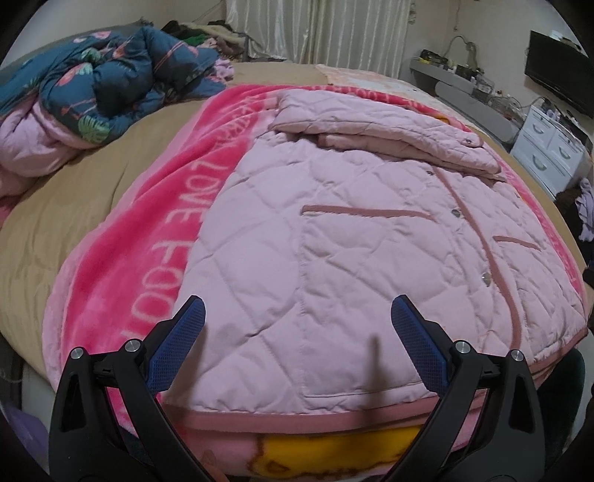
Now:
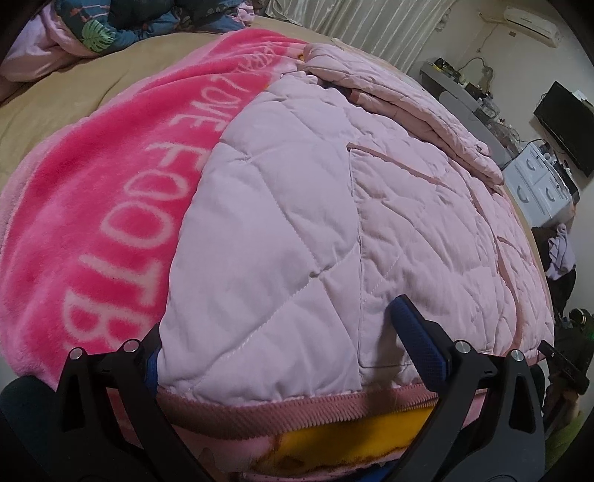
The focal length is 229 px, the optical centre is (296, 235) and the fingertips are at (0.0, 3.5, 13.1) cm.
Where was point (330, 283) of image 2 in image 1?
[266, 337]
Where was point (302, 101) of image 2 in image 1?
[263, 174]
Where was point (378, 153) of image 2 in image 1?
[331, 207]
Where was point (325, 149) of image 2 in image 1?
[274, 225]
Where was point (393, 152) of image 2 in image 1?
[353, 197]
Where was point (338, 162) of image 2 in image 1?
[284, 235]
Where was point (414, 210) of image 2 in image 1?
[357, 259]
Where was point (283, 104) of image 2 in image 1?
[246, 183]
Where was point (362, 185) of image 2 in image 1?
[308, 248]
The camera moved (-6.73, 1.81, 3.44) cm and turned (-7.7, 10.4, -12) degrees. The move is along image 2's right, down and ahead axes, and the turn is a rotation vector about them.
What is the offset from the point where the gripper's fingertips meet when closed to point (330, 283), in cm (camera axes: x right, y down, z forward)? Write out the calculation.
Same point in image 1: (266, 337)
Lens distortion: small
With the camera's turn undone = (266, 337) rotated by (7.7, -10.4, 12) degrees = (207, 293)
Parallax in x = 207 - 330 = -123 px
Pixels from centre = 207 - 296 = -89 px
Depth = (focal length * move right - pixels from centre * move ahead) / parallax = (229 * (-6.73) - (-89) * 3.44) / (-123) = (-1541.17 - (-306.16)) / (-123) = -1235.01 / (-123) = 10.0 cm
Right of the camera = (x - centre x) * depth / focal length = (330 - 296) * 10.0 / 229 = 1.5 cm
Down from the camera = (y - centre y) * depth / focal length = (283 - 235) * 10.0 / 229 = 2.1 cm
Offset = (right, down, depth) - fingertips = (1.5, 2.1, 10.0) - (0.0, 3.5, 13.1) = (1.5, -1.4, -3.1) cm
Between the fingers? no
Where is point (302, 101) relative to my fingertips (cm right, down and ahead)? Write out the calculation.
Same point in image 1: (263, 174)
Lens distortion: large, but it has little effect on this depth
With the camera's turn undone = (263, 174) rotated by (7.7, -10.4, 12) degrees = (235, 126)
Parallax in x = 235 - 302 = -67 px
Pixels from centre = 235 - 296 = -61 px
Depth = (focal length * move right - pixels from centre * move ahead) / parallax = (229 * (-6.73) - (-61) * 3.44) / (-67) = (-1541.17 - (-209.84)) / (-67) = -1331.33 / (-67) = 19.9 cm
Right of the camera ≈ 0.6 cm
Down from the camera ≈ -13.4 cm
Offset = (right, down, depth) - fingertips = (0.6, -13.4, 19.9) - (0.0, 3.5, 13.1) = (0.6, -16.9, 6.8) cm
Between the fingers? no
